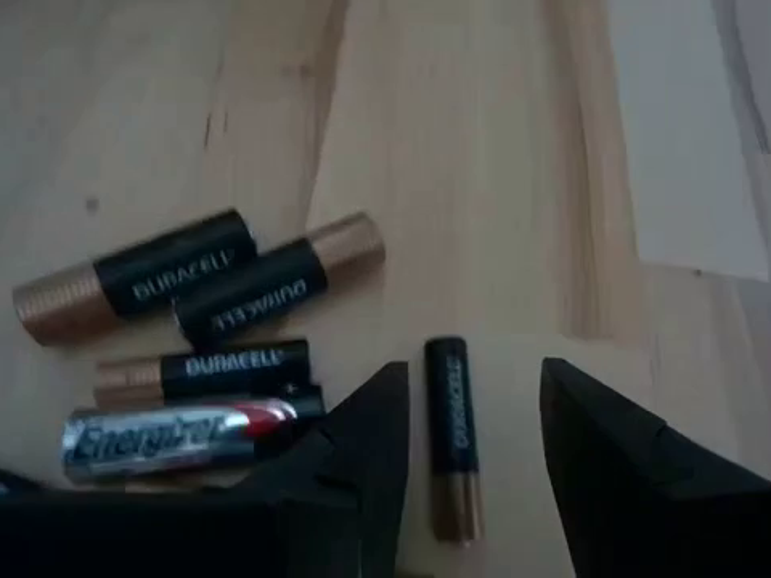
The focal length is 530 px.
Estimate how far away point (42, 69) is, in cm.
14.3
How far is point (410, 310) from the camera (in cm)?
13.0
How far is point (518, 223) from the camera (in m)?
0.146
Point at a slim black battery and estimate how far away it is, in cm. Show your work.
Location: (448, 431)
Opposite edges: (445, 336), (457, 543)
Size in the image = √((457 - 445)² + (543 - 336)²) = 207 px
Actual size ≈ 4.3 cm
Depth = focal length · actual size / size in the image = 530 · 4.3 / 207 = 11.0 cm
